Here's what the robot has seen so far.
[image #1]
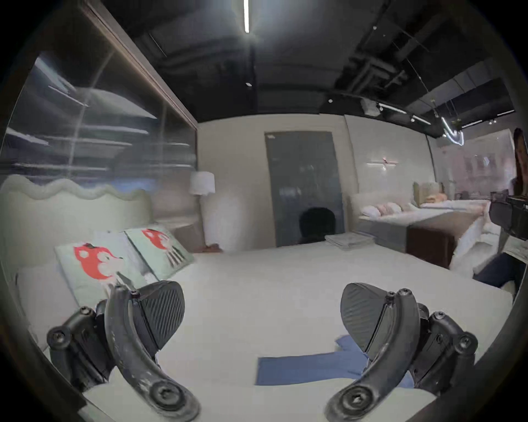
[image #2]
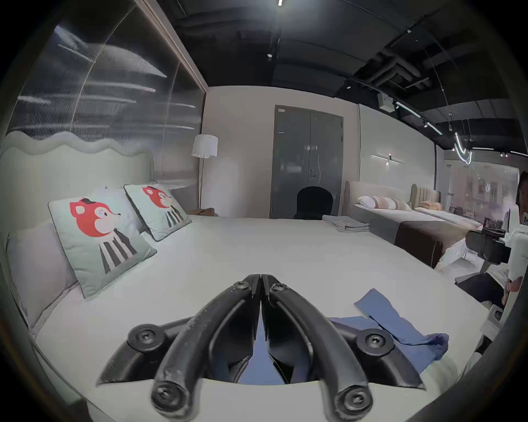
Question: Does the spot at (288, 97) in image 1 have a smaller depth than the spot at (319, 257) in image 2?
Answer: no

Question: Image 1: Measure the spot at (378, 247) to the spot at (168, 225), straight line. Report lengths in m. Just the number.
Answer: 2.17

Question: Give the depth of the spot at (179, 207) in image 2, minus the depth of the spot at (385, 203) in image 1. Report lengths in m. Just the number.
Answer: -1.60

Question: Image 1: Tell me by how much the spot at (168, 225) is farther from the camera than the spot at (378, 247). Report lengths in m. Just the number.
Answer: 0.77

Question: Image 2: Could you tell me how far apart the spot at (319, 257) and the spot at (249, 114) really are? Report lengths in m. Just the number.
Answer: 2.81

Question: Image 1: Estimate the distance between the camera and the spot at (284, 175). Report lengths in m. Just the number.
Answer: 2.89

